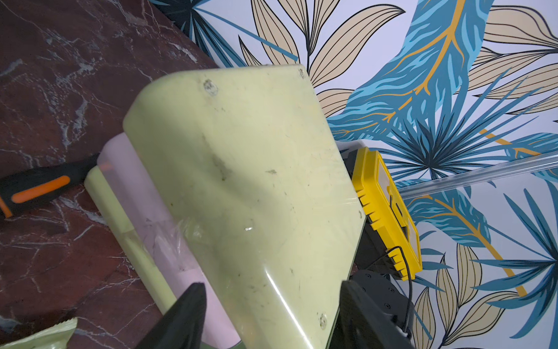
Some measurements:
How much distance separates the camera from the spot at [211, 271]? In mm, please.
The spot at [211, 271] appears at a camera distance of 127 mm.
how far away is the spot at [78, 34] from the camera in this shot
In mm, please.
From the viewpoint of this photo, the spot at [78, 34] is 279 mm away.
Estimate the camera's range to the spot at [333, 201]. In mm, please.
Relative to the camera, the spot at [333, 201] sits at a depth of 211 mm.
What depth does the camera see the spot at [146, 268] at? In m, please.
Measured from the camera, the spot at [146, 268] is 0.216 m away.
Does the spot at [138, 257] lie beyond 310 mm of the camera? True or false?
false
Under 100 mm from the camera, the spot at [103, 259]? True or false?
false
